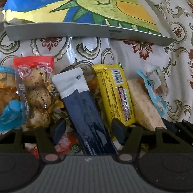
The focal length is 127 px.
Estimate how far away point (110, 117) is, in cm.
15.7
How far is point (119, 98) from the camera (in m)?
0.17
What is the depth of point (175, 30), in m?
0.28
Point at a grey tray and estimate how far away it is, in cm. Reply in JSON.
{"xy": [87, 31], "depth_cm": 17.7}
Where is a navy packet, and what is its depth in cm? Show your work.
Position in the image: (82, 106)
Opposite edges: (70, 120), (98, 109)
Size in pixels = √((98 − 70)² + (120 − 109)²) = 30 px
True size ≈ 3.6 cm
Depth = focal length × true size ÷ size in pixels = 127 × 3.6 ÷ 30 = 15.2 cm
